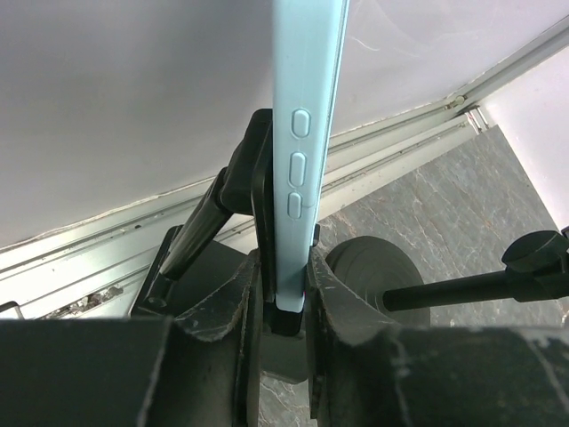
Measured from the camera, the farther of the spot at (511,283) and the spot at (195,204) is the spot at (195,204).
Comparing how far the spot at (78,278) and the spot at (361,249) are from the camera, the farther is the spot at (361,249).
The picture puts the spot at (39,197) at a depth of 18.0cm.
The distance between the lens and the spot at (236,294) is 9.7cm.
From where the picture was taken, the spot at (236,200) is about 11.0cm away.
